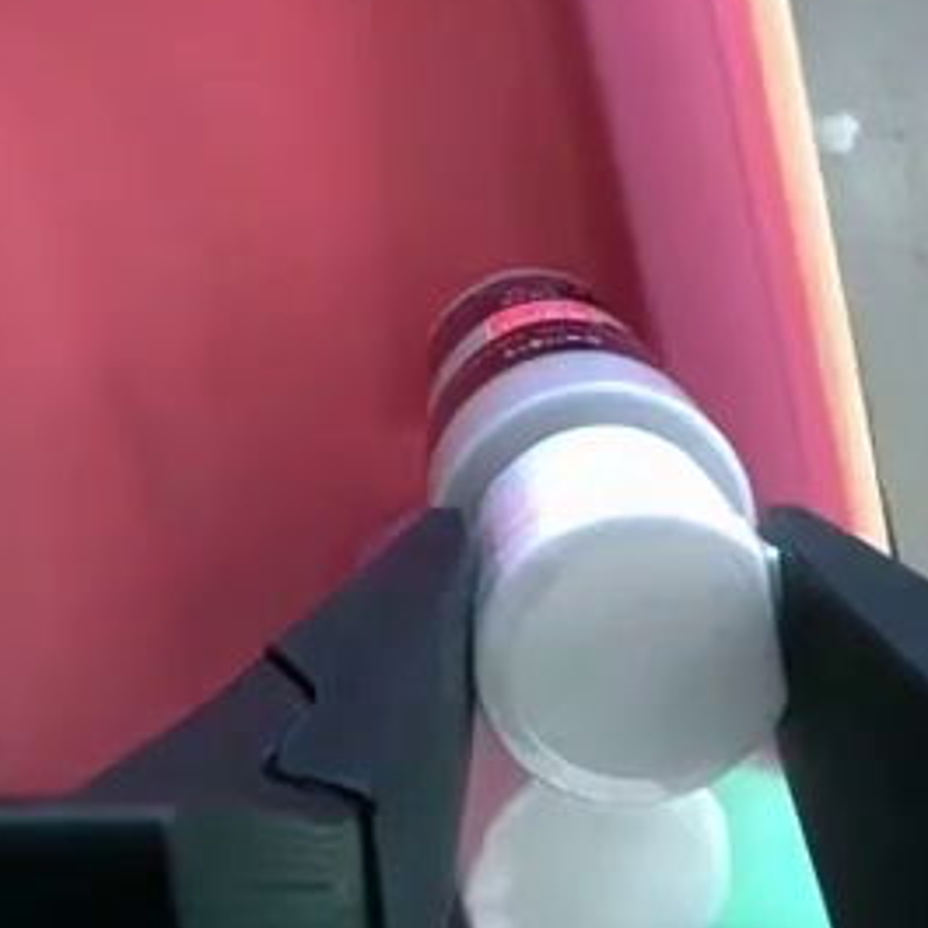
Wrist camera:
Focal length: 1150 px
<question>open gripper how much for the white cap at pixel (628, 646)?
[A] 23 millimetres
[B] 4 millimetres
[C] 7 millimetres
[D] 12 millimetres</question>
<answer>A</answer>
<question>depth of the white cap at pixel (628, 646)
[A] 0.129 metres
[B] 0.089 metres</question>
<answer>B</answer>
